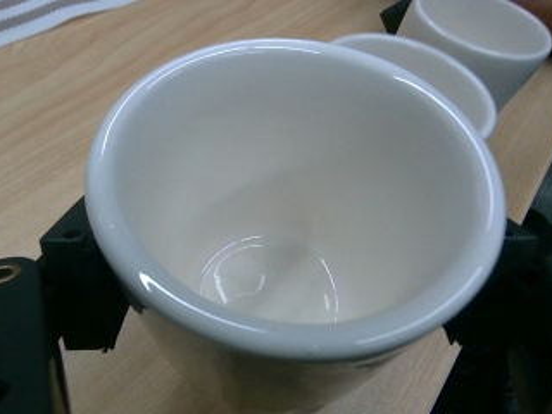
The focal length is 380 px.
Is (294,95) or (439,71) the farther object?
(439,71)

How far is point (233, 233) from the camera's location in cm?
13.4

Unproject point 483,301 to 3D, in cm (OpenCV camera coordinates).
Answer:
(4.4, 2.0, 8.2)

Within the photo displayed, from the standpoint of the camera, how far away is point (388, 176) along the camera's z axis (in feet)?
0.342

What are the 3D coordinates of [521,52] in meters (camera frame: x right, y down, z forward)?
(0.111, -0.070, 0.177)

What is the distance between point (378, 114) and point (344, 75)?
1.4 centimetres

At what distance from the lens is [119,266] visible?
0.061 m

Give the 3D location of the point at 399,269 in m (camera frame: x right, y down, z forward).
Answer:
(0.032, 0.016, 0.099)

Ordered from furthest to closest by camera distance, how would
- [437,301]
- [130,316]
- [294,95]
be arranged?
[130,316]
[294,95]
[437,301]

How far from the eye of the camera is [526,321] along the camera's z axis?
0.248 ft

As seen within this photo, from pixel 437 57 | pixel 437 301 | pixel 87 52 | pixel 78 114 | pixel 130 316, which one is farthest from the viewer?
pixel 87 52

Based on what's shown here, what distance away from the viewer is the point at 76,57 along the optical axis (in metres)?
0.215

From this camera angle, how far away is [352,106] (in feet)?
0.341

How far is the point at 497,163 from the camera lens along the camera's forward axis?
230 millimetres

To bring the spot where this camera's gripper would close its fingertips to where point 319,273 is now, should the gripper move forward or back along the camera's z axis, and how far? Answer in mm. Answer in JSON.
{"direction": "forward", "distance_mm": 23}

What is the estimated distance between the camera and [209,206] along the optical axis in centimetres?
12.0

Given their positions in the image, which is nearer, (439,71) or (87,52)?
(439,71)

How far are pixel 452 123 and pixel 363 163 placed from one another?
26 mm

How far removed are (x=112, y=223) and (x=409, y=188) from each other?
0.073 meters

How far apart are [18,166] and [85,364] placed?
0.325 ft

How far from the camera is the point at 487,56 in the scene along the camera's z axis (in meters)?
0.159

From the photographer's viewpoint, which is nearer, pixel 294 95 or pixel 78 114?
pixel 294 95

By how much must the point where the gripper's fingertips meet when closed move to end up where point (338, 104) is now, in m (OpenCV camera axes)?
(0.021, -0.024, -0.003)

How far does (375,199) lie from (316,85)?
36 mm

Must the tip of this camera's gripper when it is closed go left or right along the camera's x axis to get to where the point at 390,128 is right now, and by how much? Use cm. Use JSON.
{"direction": "right", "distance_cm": 3.3}

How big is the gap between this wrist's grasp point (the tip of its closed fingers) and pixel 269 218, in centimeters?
2.7
